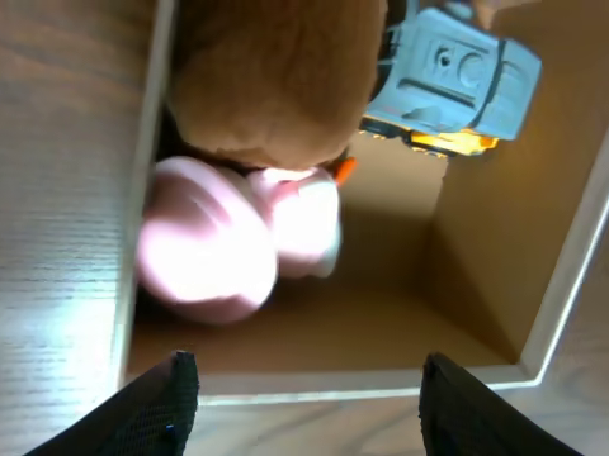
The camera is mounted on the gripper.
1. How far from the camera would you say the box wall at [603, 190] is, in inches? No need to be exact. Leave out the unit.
7
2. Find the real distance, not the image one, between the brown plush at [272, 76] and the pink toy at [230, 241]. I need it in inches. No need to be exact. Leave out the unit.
2
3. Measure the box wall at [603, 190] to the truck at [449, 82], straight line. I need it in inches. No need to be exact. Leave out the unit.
3
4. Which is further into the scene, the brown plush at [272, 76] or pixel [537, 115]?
pixel [537, 115]
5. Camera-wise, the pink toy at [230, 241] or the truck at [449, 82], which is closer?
pink toy
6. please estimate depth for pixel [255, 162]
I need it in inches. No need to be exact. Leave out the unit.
6
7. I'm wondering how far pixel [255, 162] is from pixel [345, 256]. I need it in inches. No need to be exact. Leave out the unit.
4
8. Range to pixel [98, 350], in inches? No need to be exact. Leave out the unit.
9
